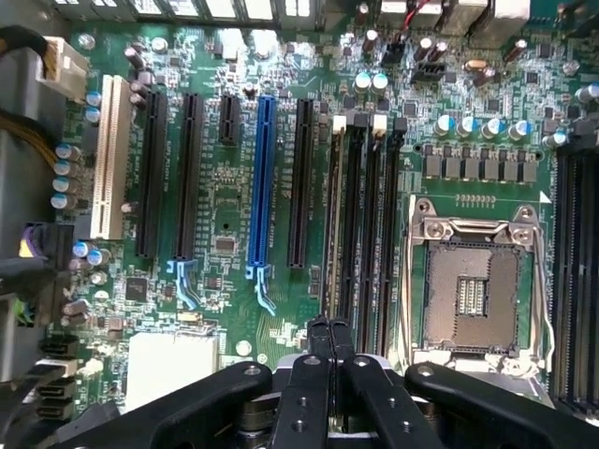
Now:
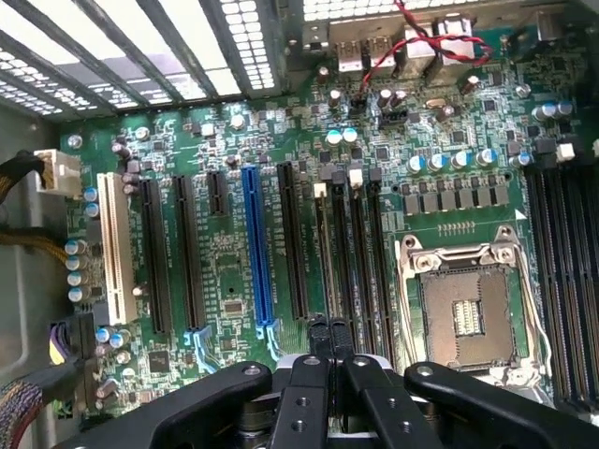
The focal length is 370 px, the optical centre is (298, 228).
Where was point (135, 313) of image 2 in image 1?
[119, 233]
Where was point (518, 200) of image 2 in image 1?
[545, 182]
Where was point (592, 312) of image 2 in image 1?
out of view
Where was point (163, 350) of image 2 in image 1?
[142, 277]
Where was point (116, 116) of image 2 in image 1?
[135, 22]
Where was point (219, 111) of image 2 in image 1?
[246, 36]
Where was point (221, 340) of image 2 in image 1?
[206, 276]
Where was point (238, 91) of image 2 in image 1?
[270, 16]
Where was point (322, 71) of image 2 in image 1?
[362, 9]
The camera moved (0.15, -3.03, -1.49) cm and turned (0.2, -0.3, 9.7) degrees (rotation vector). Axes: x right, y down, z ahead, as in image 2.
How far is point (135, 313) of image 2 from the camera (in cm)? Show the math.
Same point in image 1: (119, 233)
Lens distortion: small
With the camera's turn undone = (119, 233) rotated by (-0.2, 0.3, -9.7) degrees = (125, 264)
Disparity in y = 264 - 313 = -49 px
Pixels from centre = 264 - 228 = 36 px
Depth = (focal length × move down - pixels from centre × move ahead) / disparity = (370 × (-3.03) - 36 × (-1.49)) / (-49) = (-1121.1 - (-53.64)) / (-49) = -1067.46 / (-49) = 21.8 cm
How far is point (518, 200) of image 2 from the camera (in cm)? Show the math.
Same point in image 1: (545, 182)
Lens distortion: small
With the camera's turn undone = (545, 182) rotated by (-0.2, 0.3, -9.7) degrees = (536, 142)
Disparity in y = 142 - 200 = -58 px
Pixels from centre = 142 - 228 = -86 px
Depth = (focal length × move down - pixels from centre × move ahead) / disparity = (370 × (-3.03) - (-86) × (-1.49)) / (-58) = (-1121.1 - 128.14) / (-58) = -1249.24 / (-58) = 21.5 cm
